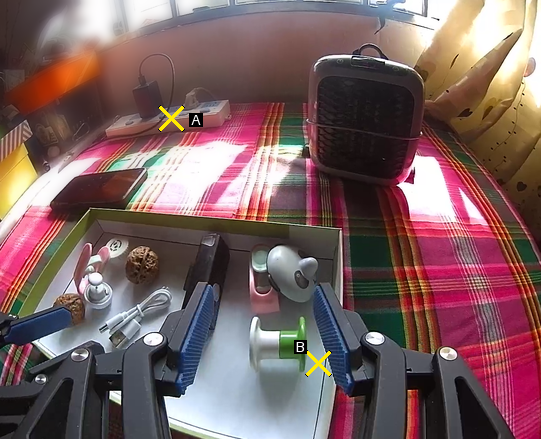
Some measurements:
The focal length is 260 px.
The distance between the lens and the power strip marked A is 16.4 in.
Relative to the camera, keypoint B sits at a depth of 5.6 in.
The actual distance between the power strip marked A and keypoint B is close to 17.3 in.
